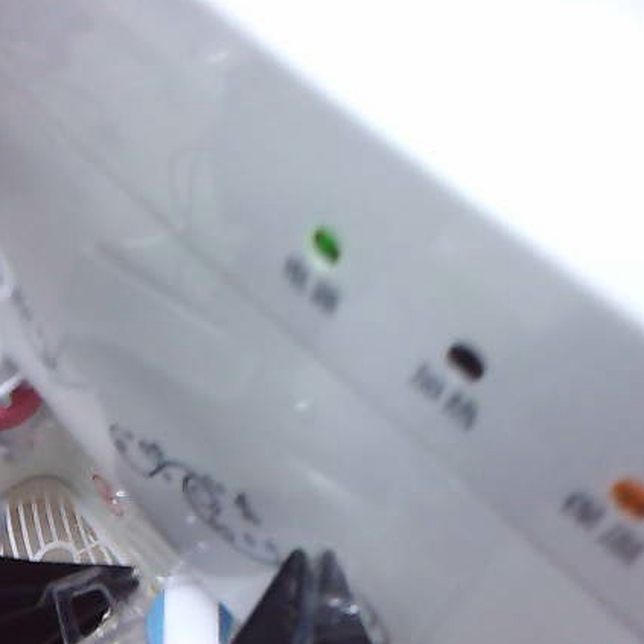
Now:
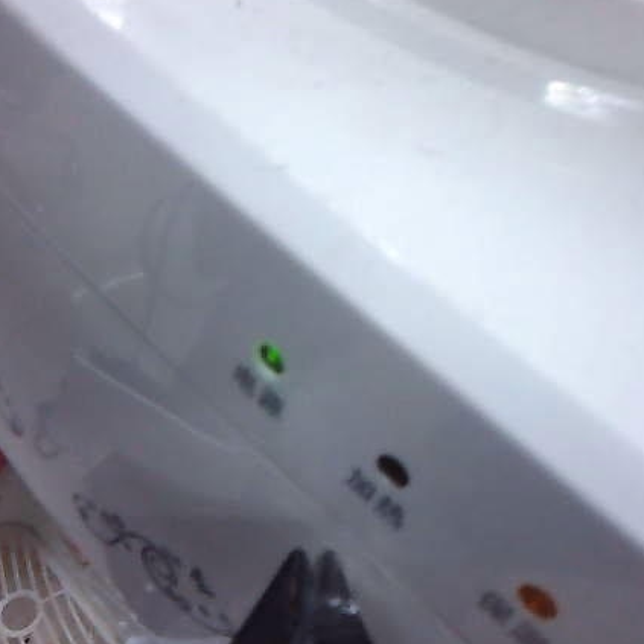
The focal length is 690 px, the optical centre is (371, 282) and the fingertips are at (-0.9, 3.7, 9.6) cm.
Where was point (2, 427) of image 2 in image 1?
[35, 362]
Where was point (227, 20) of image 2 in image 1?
out of view
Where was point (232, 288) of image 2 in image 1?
[281, 167]
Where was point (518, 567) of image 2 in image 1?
[613, 458]
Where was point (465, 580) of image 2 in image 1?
[546, 484]
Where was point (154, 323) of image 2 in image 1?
[195, 224]
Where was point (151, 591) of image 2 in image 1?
[193, 523]
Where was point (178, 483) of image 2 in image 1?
[221, 401]
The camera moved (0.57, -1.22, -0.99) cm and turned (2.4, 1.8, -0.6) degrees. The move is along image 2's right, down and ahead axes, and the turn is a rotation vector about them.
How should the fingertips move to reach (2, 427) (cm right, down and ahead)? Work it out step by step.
Same point in image 1: (35, 362)
Lens distortion: small
Corrected for the turn = (35, 362) rotated by (-2.4, -1.8, 0.6) degrees = (5, 389)
Shift in y = 389 - 427 = -38 px
Pixels from centre = 389 - 282 = 107 px
Depth = (focal length · move down - pixels from centre · move ahead) / shift = (690 · (-1.22) - 107 · (-0.99)) / (-38) = (-841.8 - (-105.93)) / (-38) = -735.87 / (-38) = 19.4 cm
Right of the camera = (x - centre x) · depth / focal length = (2 - 371) · 19.4 / 690 = -10.4 cm
Down from the camera = (y - centre y) · depth / focal length = (427 - 282) · 19.4 / 690 = 4.1 cm
Offset = (right, down, depth) - fingertips = (-10.4, 4.1, 19.4) - (-0.9, 3.7, 9.6) = (-9.5, 0.4, 9.8) cm
Between the fingers? no
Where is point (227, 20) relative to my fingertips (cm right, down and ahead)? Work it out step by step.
Same point in image 1: out of view, so can't triangulate
Depth ≈ 11.7 cm
Right of the camera = (x - centre x) · depth / focal length = (227 - 371) · 11.7 / 690 = -2.4 cm
Down from the camera = (y - centre y) · depth / focal length = (20 - 282) · 11.7 / 690 = -4.4 cm
Offset = (right, down, depth) - fingertips = (-2.4, -4.4, 11.7) - (-0.9, 3.7, 9.6) = (-1.5, -8.1, 2.1) cm
Between the fingers? no
